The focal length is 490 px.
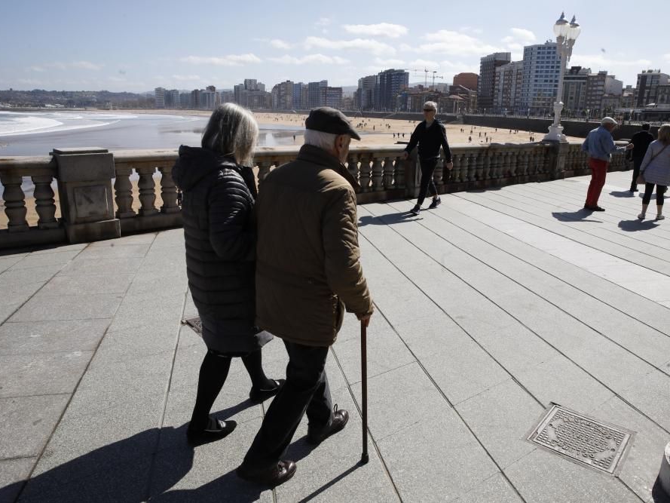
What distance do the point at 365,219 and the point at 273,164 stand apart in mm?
1667

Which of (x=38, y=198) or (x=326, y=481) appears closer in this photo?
(x=326, y=481)

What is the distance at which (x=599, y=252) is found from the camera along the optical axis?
19.8ft

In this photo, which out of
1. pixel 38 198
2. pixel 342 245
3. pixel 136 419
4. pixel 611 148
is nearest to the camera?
pixel 342 245

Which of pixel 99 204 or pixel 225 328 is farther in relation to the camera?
pixel 99 204

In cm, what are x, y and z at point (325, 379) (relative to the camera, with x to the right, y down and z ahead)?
(-5, 67, 258)

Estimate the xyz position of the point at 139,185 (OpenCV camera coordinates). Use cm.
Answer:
(-264, -88, 672)

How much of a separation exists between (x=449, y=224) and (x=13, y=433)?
19.6 feet

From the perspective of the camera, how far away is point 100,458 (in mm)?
2482

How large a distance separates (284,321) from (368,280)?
287cm

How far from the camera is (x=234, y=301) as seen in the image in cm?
243

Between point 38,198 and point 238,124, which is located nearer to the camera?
point 238,124

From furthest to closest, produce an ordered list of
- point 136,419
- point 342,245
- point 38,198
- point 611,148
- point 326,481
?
point 611,148 > point 38,198 > point 136,419 > point 326,481 > point 342,245

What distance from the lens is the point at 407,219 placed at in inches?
303

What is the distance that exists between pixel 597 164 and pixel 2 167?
8.89 m

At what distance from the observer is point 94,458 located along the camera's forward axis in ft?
8.14

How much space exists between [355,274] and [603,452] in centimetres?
166

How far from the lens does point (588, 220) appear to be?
7.85 metres

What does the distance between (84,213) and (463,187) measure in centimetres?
717

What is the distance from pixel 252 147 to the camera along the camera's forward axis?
249 centimetres

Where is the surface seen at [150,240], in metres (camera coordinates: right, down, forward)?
(-2.39, -0.15, 6.45)

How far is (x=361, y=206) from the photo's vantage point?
8686 millimetres

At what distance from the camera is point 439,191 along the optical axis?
32.7 ft
